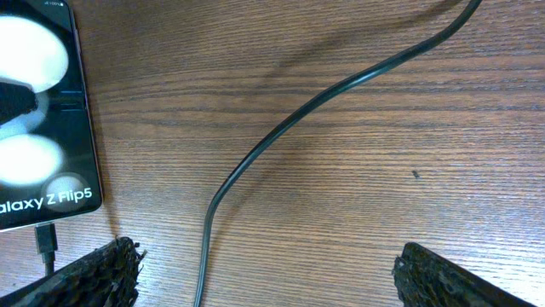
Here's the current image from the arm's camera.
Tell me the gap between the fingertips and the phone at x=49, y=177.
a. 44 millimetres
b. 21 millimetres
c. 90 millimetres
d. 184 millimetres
d. 184 millimetres
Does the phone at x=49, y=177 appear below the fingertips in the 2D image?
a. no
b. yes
a. no
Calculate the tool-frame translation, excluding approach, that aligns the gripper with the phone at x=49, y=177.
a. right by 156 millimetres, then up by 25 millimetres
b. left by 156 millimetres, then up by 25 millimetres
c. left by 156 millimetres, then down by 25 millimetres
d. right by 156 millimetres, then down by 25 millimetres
c. left by 156 millimetres, then down by 25 millimetres
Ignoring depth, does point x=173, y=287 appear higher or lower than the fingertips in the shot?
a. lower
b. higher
a. lower
